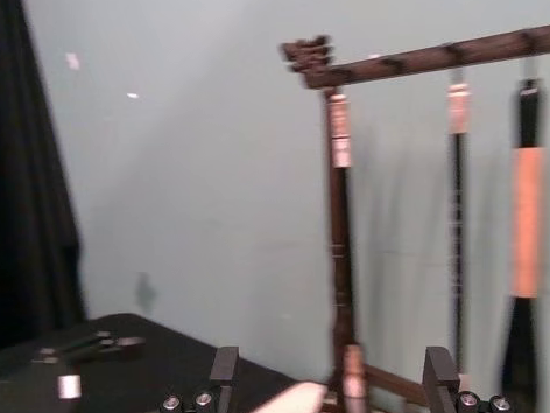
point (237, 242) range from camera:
67.1 cm
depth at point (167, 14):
70.7 cm
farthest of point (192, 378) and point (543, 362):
point (192, 378)
